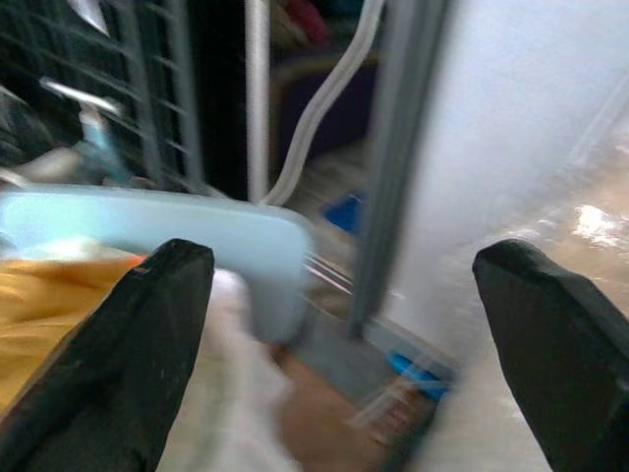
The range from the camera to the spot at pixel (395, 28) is 63.0 cm.
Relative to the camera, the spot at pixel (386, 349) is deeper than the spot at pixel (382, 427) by 16.0 cm.
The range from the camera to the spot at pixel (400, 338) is 103.7 cm.
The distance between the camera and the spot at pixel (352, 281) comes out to 101.8 cm.
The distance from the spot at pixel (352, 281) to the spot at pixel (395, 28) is 59.7 cm.
